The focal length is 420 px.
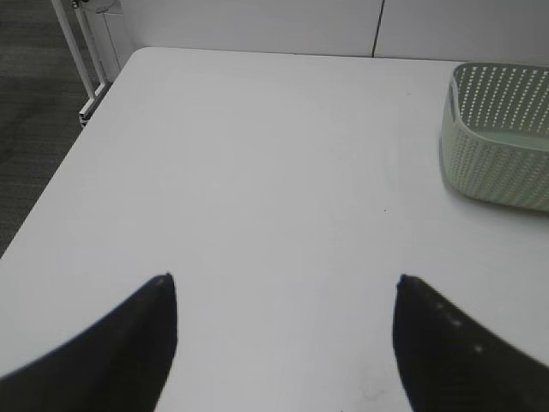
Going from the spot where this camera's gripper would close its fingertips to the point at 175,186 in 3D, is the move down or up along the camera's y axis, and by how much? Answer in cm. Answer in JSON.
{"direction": "up", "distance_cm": 4.1}

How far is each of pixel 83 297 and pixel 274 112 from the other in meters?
0.33

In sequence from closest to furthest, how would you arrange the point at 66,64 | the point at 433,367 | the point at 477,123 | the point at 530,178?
the point at 433,367, the point at 530,178, the point at 477,123, the point at 66,64

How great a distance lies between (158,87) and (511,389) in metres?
0.63

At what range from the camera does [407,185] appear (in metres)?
0.48

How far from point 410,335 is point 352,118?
484 mm

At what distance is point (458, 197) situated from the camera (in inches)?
18.34

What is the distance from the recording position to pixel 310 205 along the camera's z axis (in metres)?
0.46

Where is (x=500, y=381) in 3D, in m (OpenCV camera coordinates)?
(0.037, 0.031, 0.069)

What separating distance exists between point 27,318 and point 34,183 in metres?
1.29

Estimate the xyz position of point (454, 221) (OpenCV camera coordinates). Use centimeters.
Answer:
(18.5, 2.8, 44.2)

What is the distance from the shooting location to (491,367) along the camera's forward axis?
0.242 feet

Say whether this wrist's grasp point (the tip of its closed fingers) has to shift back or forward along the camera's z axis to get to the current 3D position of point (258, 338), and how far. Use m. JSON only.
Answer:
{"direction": "forward", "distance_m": 0.237}

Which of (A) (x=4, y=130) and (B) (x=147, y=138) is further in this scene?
(A) (x=4, y=130)

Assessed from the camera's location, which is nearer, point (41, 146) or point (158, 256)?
point (158, 256)

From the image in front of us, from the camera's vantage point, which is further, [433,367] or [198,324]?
[198,324]

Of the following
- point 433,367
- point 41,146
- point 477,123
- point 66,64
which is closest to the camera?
point 433,367

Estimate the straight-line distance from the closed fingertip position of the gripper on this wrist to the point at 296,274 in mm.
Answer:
283

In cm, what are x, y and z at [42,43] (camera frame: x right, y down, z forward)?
(-121.5, -78.1, 220.1)

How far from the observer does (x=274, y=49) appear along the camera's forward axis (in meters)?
0.69

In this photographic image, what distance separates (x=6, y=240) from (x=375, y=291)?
52.40 inches

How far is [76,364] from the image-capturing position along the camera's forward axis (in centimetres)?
7.5

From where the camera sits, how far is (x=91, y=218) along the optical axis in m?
0.45

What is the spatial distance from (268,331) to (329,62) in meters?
0.46

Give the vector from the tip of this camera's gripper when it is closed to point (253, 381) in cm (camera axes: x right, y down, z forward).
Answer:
(-2.1, 11.5, 21.3)

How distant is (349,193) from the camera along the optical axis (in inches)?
18.55

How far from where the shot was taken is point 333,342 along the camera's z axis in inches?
13.95
